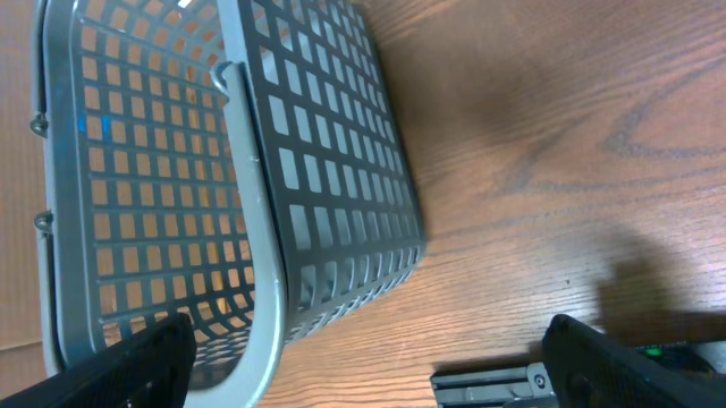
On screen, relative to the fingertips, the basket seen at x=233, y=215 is higher.
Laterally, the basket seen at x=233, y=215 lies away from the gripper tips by 175 mm left.
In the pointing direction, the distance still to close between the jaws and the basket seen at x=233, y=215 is 356 mm.
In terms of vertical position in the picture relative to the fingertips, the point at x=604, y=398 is further down.
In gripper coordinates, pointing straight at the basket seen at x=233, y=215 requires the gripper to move down.
